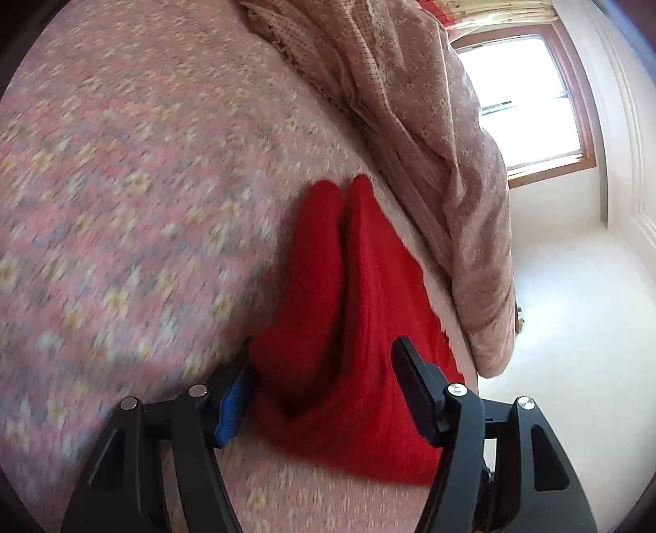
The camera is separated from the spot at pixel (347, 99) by 24.9 centimetres.
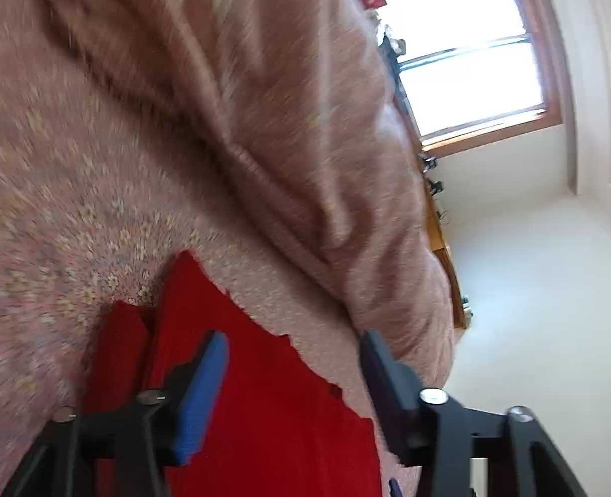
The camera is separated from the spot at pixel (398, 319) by 45.4 centimetres.
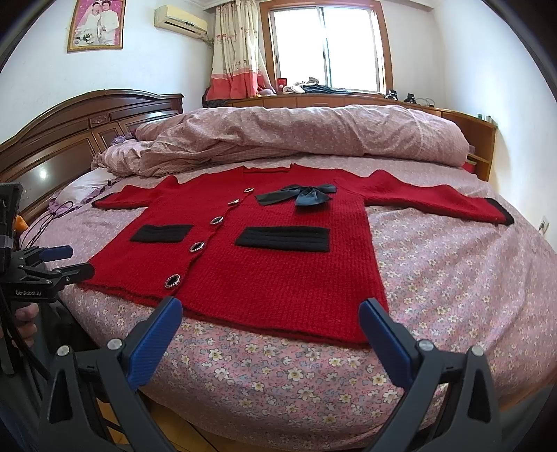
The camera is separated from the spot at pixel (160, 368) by 15.5 centimetres.
